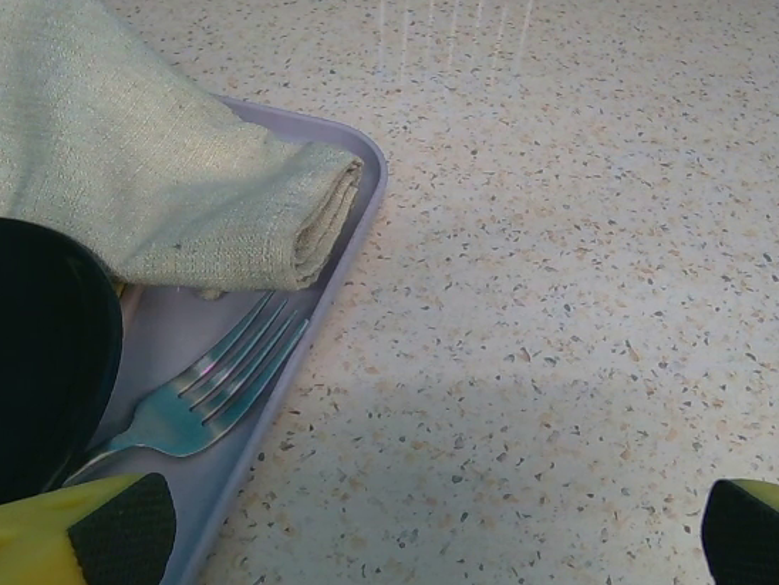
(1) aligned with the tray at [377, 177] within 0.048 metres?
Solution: yes
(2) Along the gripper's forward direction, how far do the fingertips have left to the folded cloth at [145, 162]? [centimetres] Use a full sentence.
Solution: Only counting the approach direction, the folded cloth at [145, 162] is forward of the fingertip plane by 12.6 centimetres.
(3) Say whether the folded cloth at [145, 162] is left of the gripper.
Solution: yes
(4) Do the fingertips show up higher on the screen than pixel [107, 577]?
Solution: Yes.
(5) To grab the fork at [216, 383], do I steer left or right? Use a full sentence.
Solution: The side of the gripper that the fork at [216, 383] is on is the left.
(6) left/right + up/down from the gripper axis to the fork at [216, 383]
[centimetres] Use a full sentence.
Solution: It's 6.8 centimetres to the left and 2.6 centimetres down in the gripper's frame.
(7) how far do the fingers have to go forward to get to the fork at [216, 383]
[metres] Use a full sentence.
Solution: The fork at [216, 383] lies ahead of the gripper tips, along the gripper axis, by 0.071 metres.
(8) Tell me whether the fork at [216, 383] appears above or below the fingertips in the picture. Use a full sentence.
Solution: The fork at [216, 383] appears above the fingertips in the picture.
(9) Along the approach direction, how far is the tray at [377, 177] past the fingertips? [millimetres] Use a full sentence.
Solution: The approach-axis offset between the TCP and the tray at [377, 177] is 173 millimetres.
